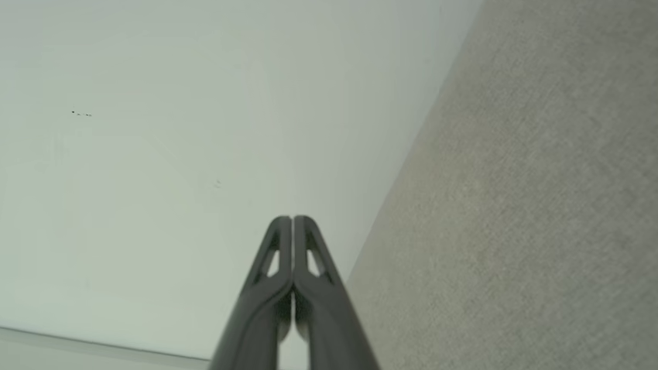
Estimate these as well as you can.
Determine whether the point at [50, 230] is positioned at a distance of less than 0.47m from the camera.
Nope
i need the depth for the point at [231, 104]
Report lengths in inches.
24.7in
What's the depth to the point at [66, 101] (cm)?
57.9cm
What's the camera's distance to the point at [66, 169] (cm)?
60.5cm
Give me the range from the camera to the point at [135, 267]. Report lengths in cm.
72.3cm
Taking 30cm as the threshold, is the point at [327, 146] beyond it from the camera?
Yep
